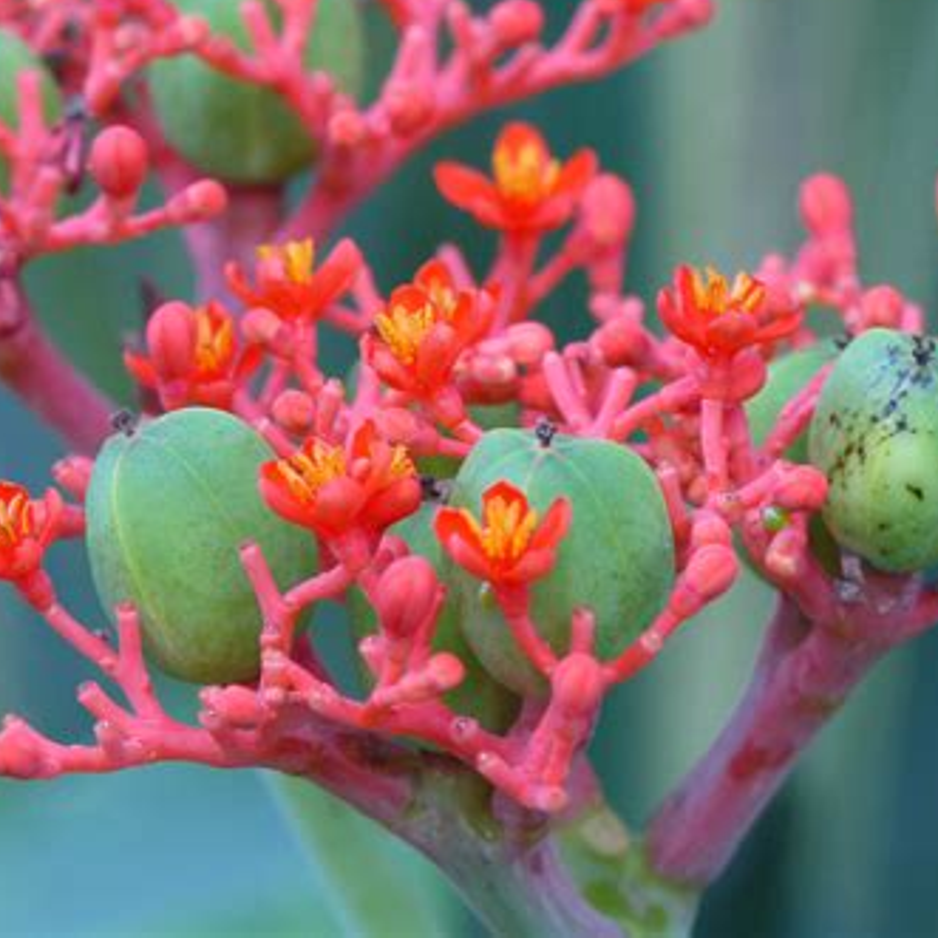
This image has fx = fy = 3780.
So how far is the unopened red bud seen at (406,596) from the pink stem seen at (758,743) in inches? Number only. 1.6
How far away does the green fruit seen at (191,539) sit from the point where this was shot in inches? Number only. 8.5
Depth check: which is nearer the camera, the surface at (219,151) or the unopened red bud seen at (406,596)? unopened red bud seen at (406,596)
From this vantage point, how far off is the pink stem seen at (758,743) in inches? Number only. 9.4
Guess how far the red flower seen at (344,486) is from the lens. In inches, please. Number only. 8.2
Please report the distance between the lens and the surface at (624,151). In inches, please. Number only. 12.9
